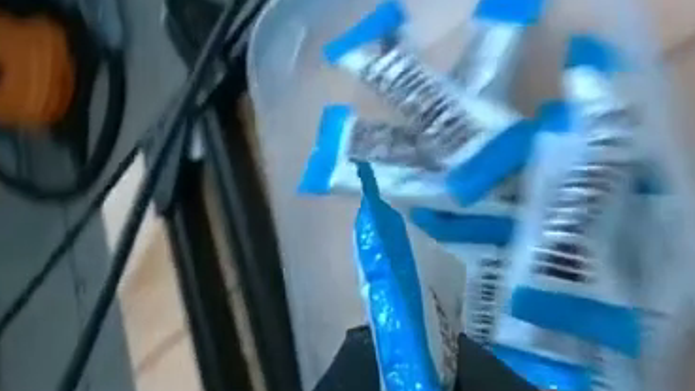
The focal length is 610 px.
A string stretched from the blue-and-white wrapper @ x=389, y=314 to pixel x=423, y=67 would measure 13.9 cm.
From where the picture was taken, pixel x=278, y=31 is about 23.8 cm away.
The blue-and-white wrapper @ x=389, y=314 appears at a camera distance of 7.9 cm.
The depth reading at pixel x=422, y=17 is 26.3 cm.
